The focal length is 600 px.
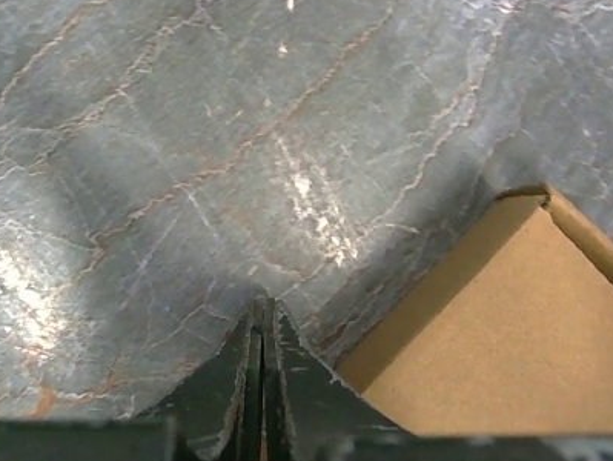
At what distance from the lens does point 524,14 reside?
0.527 ft

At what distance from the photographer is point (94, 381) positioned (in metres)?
0.144

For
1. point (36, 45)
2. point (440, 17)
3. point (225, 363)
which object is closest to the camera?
point (225, 363)

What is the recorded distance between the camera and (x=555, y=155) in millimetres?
170

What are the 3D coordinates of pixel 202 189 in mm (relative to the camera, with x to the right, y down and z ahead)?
(-25, -10, 144)

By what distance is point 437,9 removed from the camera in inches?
6.05

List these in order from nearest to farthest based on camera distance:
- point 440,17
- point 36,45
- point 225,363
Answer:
1. point 225,363
2. point 36,45
3. point 440,17

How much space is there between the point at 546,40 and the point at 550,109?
1.8 cm

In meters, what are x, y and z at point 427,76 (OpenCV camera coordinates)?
(0.031, -0.039, 0.156)

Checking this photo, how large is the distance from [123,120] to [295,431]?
90mm

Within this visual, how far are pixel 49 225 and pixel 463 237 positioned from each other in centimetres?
10.4

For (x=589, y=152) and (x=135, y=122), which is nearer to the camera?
(x=135, y=122)

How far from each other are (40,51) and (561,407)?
0.470ft

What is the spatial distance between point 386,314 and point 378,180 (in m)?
0.036

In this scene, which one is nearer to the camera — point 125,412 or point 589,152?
point 125,412

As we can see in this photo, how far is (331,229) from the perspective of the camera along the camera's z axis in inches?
6.09

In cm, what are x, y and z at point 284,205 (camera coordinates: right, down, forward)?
(-0.6, -0.6, 15.0)

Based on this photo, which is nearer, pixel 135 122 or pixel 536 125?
pixel 135 122

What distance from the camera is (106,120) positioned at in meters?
0.136

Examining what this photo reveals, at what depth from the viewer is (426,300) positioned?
14.7 centimetres

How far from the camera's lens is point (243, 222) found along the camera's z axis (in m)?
0.148

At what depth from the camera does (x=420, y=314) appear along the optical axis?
5.65 inches

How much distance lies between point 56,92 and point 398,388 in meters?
0.101
